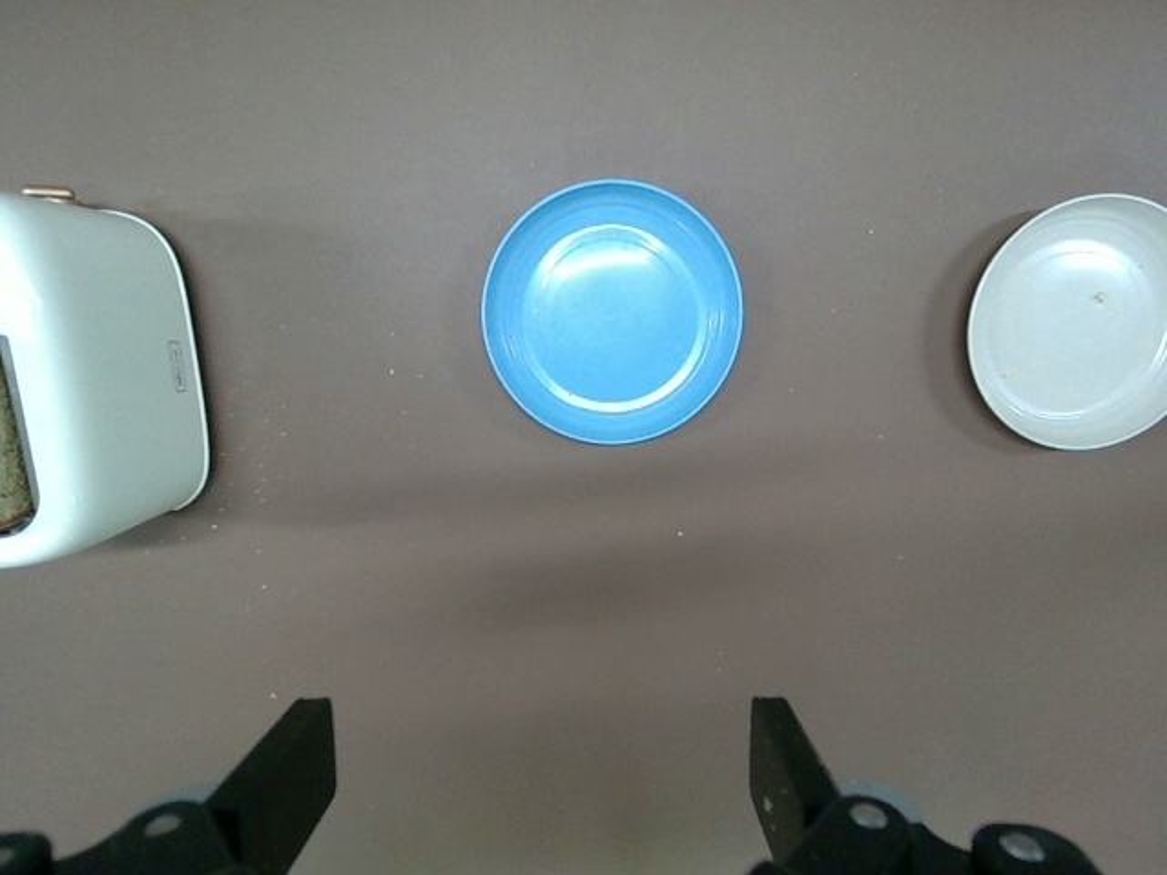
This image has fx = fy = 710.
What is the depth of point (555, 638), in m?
0.611
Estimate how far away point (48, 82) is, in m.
0.520
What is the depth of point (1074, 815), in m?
0.657
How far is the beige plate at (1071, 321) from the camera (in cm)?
55.8
